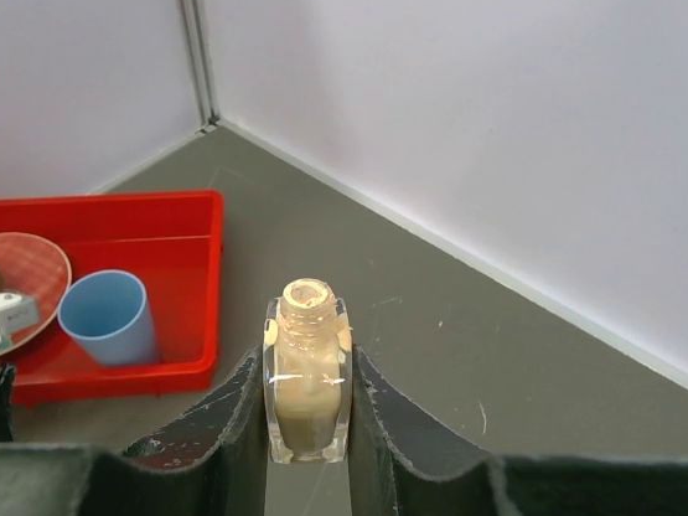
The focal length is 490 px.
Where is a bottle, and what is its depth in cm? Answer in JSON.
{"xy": [308, 333], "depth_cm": 11.3}
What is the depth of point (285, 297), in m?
0.113
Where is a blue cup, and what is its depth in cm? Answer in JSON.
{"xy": [104, 309], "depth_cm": 54.0}
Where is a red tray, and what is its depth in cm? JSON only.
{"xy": [163, 237], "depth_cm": 73.0}
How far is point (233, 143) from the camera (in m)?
0.899
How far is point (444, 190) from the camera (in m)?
0.713
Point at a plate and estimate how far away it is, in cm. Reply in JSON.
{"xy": [32, 266], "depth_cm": 66.9}
